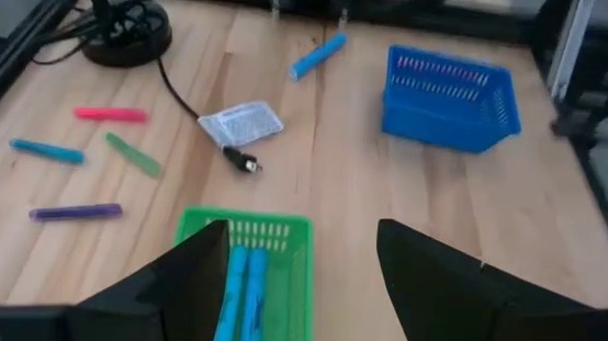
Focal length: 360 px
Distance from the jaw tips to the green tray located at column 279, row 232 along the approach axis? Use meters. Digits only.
0.190

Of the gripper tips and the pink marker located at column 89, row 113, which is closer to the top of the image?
the pink marker located at column 89, row 113

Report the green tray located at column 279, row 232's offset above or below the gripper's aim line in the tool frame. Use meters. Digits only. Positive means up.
-0.104

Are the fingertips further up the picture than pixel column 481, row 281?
yes

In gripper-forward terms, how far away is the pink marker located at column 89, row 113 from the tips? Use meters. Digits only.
0.326

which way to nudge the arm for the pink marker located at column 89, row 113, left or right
left

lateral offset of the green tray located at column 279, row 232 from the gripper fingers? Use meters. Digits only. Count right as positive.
-0.006

